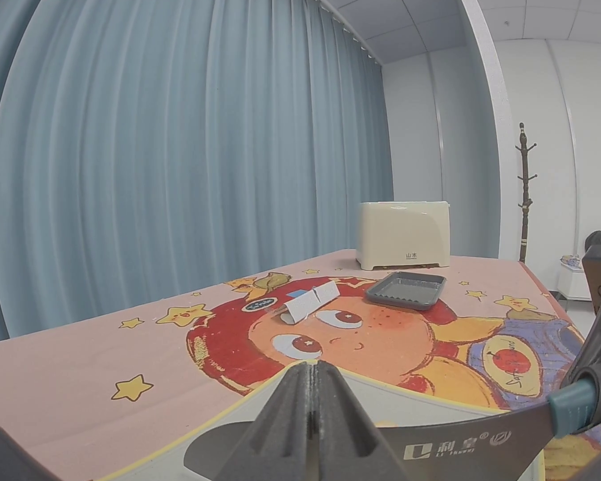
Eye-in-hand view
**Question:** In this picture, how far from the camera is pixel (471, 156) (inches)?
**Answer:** The depth is 82.7 inches.

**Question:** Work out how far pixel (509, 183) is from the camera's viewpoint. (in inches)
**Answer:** That's 46.8 inches.

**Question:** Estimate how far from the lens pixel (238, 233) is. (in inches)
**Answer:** 43.7 inches.

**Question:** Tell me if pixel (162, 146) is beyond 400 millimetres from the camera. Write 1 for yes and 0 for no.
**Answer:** 1

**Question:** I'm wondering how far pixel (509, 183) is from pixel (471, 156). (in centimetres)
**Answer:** ~115.9 centimetres

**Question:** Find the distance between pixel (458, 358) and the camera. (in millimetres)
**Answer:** Looks like 176 millimetres.

